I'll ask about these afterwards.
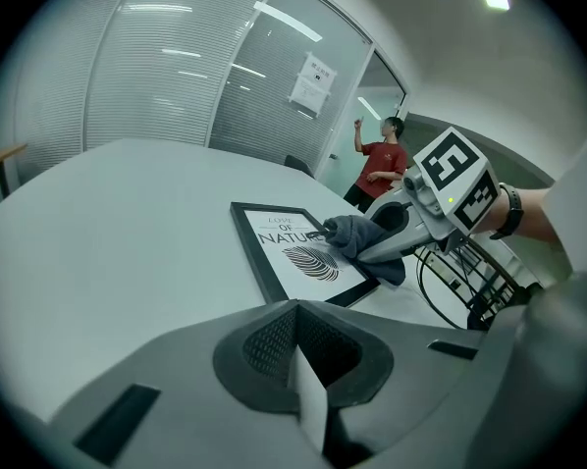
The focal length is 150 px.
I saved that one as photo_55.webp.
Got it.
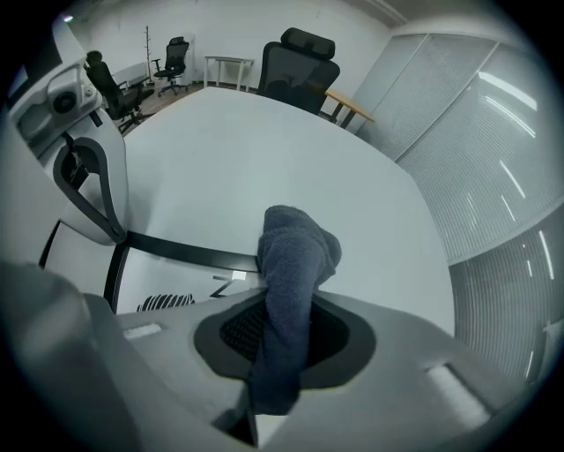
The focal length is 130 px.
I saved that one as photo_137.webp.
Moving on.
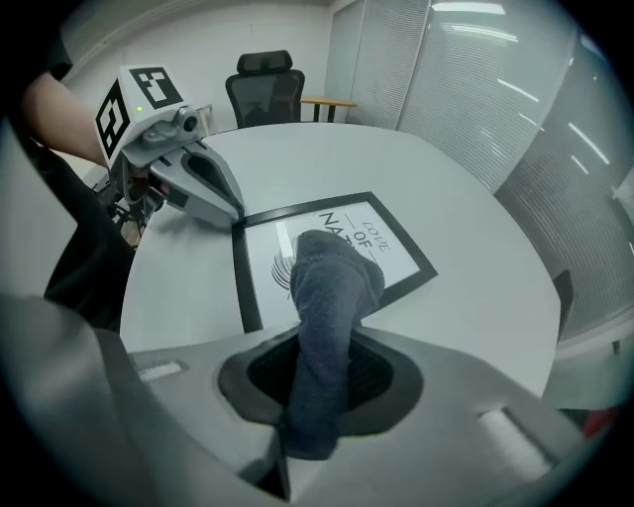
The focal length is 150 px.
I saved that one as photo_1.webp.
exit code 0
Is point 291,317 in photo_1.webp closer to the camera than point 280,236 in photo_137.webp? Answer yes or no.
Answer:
no
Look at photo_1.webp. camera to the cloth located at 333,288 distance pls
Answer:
around 9.0 cm
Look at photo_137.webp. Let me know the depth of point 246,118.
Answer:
around 24.4 cm
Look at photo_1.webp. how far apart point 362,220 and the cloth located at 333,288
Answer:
around 13.2 cm
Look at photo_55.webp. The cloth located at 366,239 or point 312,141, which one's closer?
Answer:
the cloth located at 366,239
